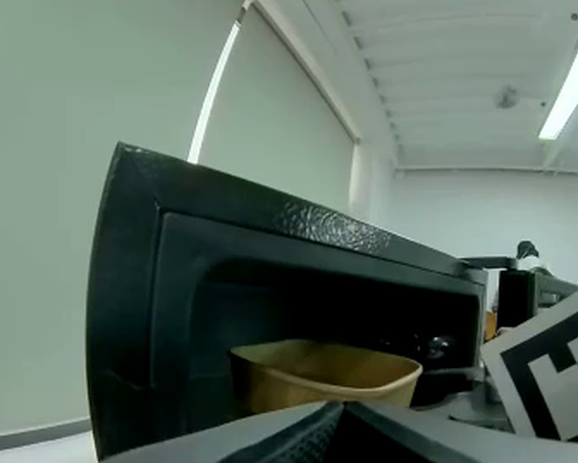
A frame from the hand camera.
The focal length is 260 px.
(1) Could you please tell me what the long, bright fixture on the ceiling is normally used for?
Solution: Lighting the room
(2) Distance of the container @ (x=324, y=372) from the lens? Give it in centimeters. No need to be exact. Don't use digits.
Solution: Twenty-six centimetres
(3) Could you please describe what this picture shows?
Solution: A tilted wrist or gripper camera view shows a brown, open-topped container inside a black, box-like compartment, with pale blinds or panels on the left, a black-and-white marker on the right and a white ceiling above.
